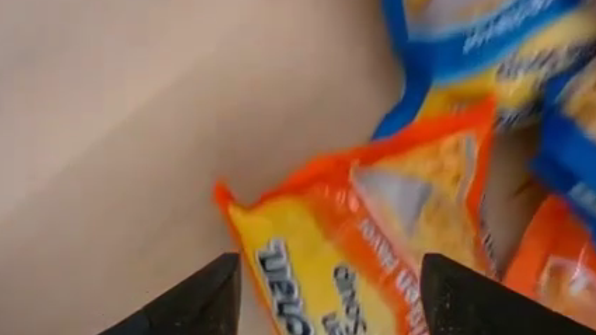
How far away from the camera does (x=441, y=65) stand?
0.183 metres

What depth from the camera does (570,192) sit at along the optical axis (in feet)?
0.630

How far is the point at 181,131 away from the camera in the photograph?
0.649 feet

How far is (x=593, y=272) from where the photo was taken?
0.199 m

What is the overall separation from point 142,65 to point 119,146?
0.118 ft

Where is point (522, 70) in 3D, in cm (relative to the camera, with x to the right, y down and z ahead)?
(8.7, -3.8, 18.0)

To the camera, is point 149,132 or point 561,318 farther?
point 149,132

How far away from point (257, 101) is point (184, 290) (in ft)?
0.438

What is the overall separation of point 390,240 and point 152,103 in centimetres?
11.5

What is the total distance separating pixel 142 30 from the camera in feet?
0.633

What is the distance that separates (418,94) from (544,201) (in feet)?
0.271

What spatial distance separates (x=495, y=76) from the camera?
181 millimetres

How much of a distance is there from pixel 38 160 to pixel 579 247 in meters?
0.237

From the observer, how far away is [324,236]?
6.83 inches

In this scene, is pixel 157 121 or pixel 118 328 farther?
pixel 157 121

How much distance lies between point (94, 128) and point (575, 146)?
19.7cm

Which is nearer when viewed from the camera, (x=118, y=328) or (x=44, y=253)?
(x=118, y=328)

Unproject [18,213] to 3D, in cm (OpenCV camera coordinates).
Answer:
(-11.7, 1.9, 18.5)

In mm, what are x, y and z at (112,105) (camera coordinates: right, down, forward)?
(-79, -26, 192)

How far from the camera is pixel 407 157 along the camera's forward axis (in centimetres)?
18.3

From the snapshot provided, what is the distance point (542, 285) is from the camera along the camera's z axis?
205 mm
